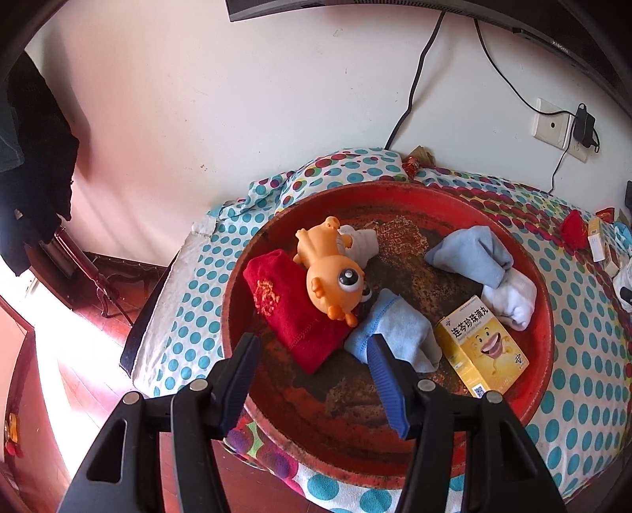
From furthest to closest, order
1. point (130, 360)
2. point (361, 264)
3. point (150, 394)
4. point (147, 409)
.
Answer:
point (130, 360) → point (150, 394) → point (361, 264) → point (147, 409)

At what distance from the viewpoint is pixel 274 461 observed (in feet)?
0.48

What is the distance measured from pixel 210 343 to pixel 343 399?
0.953ft

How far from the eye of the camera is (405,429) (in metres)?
0.06

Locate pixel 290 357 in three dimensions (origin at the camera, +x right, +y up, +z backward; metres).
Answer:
(-0.019, -0.075, -0.204)

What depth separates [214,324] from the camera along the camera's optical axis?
40.7cm

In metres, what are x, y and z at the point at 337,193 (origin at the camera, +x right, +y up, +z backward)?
(0.033, 0.100, -0.294)

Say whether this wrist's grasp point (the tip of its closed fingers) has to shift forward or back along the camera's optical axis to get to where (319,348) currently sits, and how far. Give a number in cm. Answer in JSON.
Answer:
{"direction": "forward", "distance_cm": 4.7}

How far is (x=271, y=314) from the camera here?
190mm

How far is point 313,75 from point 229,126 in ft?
0.71

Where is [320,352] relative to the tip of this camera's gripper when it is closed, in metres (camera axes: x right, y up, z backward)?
(0.007, -0.026, -0.047)

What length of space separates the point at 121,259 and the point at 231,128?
129.0cm

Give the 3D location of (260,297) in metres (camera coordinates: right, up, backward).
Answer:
(-0.041, -0.020, -0.191)

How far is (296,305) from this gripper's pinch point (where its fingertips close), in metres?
0.05

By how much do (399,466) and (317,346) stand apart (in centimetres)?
11.5

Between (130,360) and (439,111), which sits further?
(130,360)

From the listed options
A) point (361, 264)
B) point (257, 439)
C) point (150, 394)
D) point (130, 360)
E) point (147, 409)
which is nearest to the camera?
point (147, 409)

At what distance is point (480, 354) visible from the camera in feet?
0.49

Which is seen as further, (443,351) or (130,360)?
(130,360)

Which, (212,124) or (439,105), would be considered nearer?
(439,105)

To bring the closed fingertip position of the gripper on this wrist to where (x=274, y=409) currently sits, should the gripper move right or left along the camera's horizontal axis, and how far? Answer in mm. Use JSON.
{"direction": "left", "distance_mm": 29}

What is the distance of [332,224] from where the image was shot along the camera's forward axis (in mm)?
191

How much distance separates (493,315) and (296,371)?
181mm

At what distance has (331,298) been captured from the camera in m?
0.17

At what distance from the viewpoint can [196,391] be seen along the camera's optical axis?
6.9 cm

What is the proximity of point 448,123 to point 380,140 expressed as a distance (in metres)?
0.13

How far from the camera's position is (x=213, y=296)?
449mm
